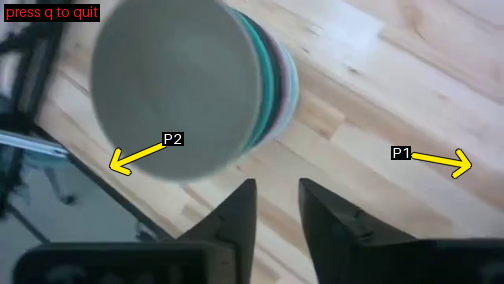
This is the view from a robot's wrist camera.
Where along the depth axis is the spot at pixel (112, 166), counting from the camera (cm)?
51.6 cm, roughly.
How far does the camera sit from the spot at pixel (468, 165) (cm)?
The depth is 33.5 cm.
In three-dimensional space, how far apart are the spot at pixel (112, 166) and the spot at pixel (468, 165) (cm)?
Roughly 60.1 cm in a straight line.
